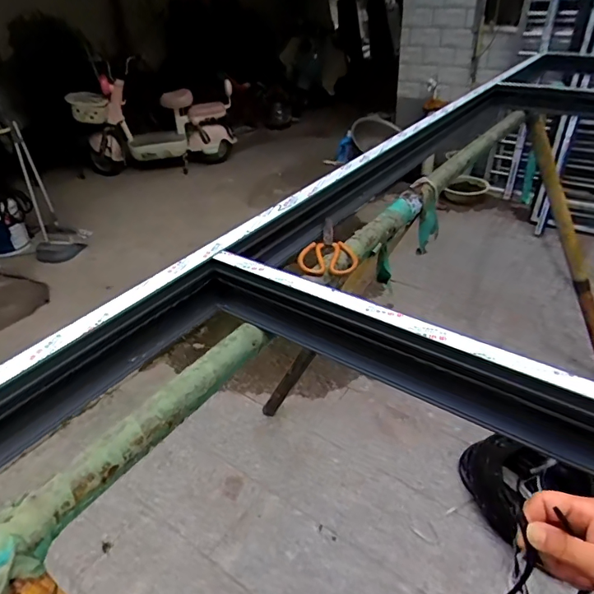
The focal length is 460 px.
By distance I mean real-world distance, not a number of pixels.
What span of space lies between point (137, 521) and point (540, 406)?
148.8 centimetres

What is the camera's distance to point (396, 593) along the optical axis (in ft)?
4.559

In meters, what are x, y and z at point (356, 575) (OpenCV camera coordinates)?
(0.186, 0.866, 1.423)

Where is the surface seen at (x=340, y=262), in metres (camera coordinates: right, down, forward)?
(0.078, -0.063, 0.823)

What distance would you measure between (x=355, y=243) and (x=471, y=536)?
1.204 m

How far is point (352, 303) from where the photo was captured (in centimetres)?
57.7

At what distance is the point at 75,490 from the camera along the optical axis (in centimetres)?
47.7

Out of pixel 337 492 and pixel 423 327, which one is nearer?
pixel 423 327

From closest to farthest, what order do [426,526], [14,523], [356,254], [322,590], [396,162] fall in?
[14,523]
[356,254]
[396,162]
[322,590]
[426,526]

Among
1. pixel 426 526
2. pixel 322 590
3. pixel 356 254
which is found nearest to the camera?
pixel 356 254

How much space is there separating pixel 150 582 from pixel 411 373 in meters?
1.292

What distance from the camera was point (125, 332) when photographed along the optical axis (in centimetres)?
59.1

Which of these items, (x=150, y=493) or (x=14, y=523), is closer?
(x=14, y=523)

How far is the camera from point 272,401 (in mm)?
1835

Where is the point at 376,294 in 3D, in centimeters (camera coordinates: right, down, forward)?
(47.1, -1.2, 271.6)

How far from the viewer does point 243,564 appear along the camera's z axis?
4.725 feet

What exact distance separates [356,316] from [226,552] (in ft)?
4.064

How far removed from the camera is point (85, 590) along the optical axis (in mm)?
1383

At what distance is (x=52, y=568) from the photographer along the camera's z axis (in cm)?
143.8

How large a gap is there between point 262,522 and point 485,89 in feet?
5.955

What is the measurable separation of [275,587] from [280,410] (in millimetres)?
703

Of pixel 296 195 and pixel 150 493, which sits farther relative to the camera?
pixel 150 493

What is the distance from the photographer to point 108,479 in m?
0.500
